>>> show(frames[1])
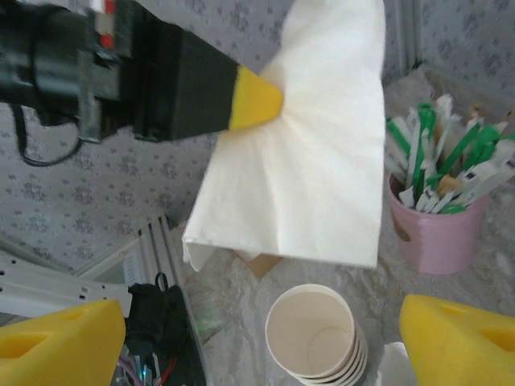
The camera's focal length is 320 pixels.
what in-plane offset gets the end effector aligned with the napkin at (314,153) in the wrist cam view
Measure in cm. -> Right by 3.0 centimetres; up by 1.7 centimetres.
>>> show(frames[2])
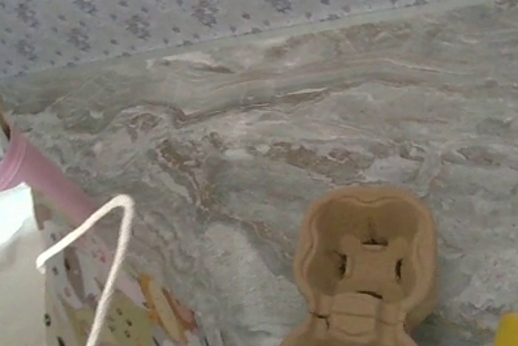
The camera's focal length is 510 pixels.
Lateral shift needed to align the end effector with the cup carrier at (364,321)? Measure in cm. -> Right by 8.9 centimetres.
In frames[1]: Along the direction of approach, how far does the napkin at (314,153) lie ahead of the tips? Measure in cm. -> 10.0 centimetres.
